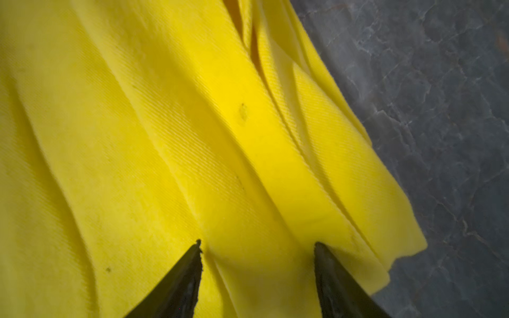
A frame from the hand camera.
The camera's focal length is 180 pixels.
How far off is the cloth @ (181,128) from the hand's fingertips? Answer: roughly 75 mm
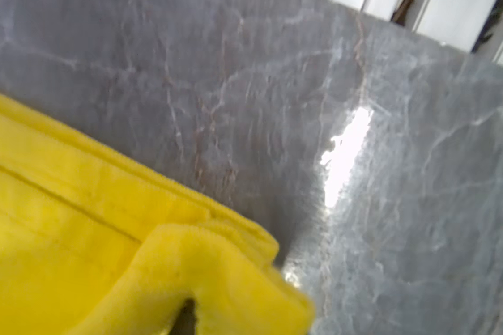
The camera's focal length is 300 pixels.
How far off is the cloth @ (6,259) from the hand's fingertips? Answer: roughly 80 mm
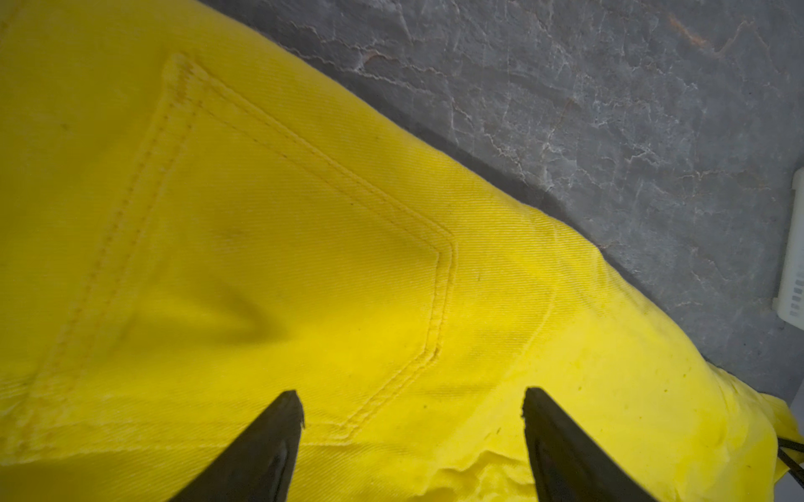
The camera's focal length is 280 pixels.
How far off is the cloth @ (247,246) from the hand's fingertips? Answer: roughly 77 mm
